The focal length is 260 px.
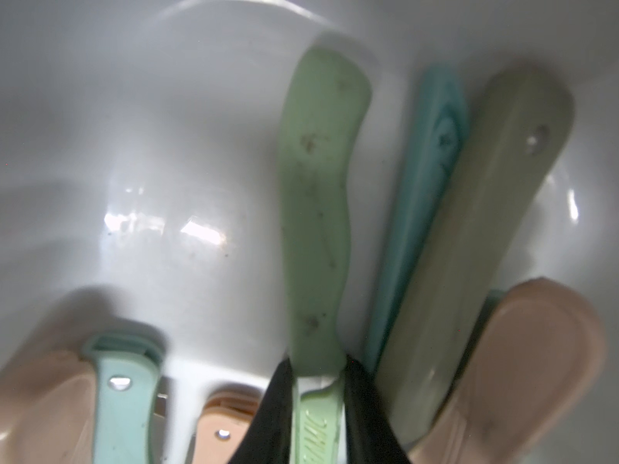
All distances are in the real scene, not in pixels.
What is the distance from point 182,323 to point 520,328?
0.097 m

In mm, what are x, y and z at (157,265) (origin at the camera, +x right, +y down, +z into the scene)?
(-42, 9, 76)

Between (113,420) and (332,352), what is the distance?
72 mm

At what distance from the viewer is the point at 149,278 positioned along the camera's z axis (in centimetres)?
7.7

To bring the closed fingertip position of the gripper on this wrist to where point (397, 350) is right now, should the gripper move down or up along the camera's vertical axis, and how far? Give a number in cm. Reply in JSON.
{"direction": "up", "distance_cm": 1.8}

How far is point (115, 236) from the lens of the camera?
0.236 ft

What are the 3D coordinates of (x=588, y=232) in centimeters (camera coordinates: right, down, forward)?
(8.3, 0.0, 7.3)

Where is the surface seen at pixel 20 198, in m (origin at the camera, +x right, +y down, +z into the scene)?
(-0.069, -0.007, 0.066)

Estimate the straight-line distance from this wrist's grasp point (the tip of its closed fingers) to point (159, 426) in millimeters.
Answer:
65

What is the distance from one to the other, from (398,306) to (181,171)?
67mm

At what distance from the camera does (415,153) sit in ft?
0.205

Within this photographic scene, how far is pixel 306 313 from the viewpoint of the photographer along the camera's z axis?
7.7 centimetres

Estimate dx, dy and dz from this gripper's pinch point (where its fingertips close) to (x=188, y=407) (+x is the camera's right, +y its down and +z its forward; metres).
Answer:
(-0.050, 0.011, 0.003)

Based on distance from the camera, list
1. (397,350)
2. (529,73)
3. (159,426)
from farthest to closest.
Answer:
(159,426) → (397,350) → (529,73)

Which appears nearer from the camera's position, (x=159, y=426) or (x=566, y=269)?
(x=566, y=269)

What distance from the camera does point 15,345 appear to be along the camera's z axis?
0.085 meters

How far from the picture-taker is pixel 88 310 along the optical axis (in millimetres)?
82

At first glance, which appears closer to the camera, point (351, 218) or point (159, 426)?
point (351, 218)

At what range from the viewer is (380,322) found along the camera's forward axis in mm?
77

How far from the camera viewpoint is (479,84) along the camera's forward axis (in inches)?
2.29

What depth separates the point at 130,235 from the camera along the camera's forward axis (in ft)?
0.236

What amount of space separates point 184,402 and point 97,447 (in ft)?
0.089

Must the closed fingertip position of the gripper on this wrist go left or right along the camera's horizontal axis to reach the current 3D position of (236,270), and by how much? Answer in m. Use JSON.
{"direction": "left", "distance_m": 0.027}

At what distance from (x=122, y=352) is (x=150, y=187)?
4.7 centimetres

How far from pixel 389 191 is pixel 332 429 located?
0.258ft

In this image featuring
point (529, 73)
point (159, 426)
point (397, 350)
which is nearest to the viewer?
point (529, 73)

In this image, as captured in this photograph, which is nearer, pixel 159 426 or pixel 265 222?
pixel 265 222
